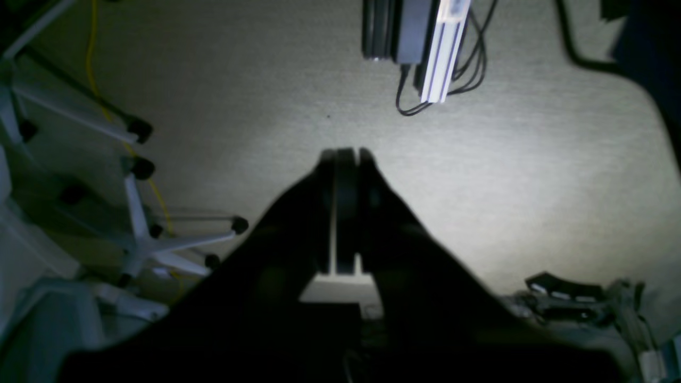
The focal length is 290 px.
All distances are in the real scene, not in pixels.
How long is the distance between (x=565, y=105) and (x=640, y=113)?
0.690ft

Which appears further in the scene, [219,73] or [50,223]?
[50,223]

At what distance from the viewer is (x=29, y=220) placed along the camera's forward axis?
50.30 inches

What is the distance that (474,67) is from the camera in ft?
2.38

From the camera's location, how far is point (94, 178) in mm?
1078

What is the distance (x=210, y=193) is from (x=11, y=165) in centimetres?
76.3

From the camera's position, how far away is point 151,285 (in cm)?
162.2

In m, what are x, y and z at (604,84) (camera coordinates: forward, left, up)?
(0.726, -0.659, 0.281)

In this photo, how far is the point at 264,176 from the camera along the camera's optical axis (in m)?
1.03

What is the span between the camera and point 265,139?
36.22 inches

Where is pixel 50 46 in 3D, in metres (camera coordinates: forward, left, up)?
(0.763, 0.801, 0.401)

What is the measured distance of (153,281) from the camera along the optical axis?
1.59m

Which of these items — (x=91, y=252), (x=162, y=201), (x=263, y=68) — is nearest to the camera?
(x=263, y=68)

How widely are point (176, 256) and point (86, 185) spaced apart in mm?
436

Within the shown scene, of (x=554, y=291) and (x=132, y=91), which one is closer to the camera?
(x=132, y=91)

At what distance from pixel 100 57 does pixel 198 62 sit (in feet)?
0.91

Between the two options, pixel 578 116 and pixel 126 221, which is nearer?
pixel 578 116

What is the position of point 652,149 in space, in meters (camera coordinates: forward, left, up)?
(0.839, -0.907, 0.132)

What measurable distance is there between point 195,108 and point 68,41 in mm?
341

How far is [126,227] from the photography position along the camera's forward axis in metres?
1.17

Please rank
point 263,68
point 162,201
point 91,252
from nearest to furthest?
point 263,68
point 162,201
point 91,252

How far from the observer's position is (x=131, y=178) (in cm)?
94.6

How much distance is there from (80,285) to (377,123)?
961 millimetres
